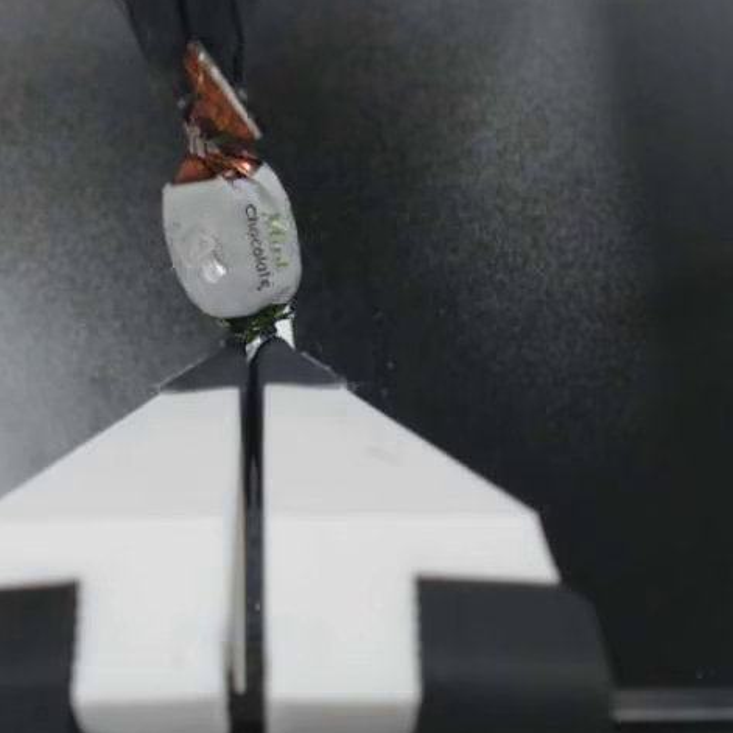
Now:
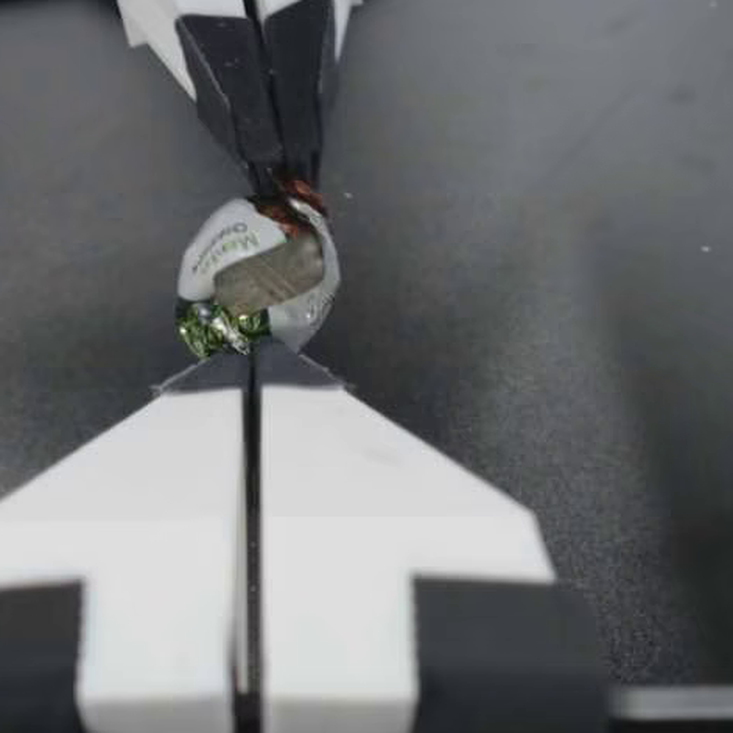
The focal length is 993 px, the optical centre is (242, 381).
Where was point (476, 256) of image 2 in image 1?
out of view
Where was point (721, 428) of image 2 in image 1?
[717, 172]
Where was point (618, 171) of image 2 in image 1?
out of view
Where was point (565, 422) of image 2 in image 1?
[550, 169]
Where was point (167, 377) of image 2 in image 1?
[114, 125]
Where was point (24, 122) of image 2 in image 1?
out of view
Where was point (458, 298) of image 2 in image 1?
[439, 18]
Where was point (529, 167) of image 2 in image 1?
out of view
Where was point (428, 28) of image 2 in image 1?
out of view
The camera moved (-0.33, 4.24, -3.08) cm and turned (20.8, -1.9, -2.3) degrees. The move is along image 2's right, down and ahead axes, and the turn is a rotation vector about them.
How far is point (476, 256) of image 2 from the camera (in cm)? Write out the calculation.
In image 1: out of view, so can't triangulate
Depth ≈ 42.5 cm
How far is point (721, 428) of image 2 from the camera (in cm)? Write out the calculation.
In image 1: (717, 172)
Lens distortion: small
Without the rotation = (717, 172) rotated by (-20.8, 1.9, 2.3) degrees = (756, 556)
Shift in y = 556 − 428 = 128 px
Pixels from centre = 556 − 381 = 175 px
Depth = (focal length × move down − pixels from centre × move ahead) / shift = (993 × 4.24 − 175 × (-3.08)) / 128 = (4210.32 − (-539)) / 128 = 4749.32 / 128 = 37.1 cm
